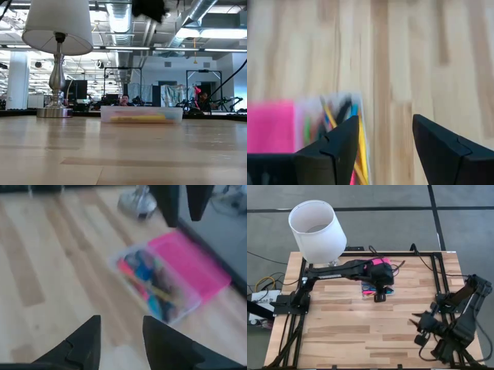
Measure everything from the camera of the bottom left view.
**The supply box at (170, 275) is on the left or the right of the end effector?**
Right.

**Along the approach axis only, how far from the fingertips to the supply box at (170, 275)?**
15.3 in.

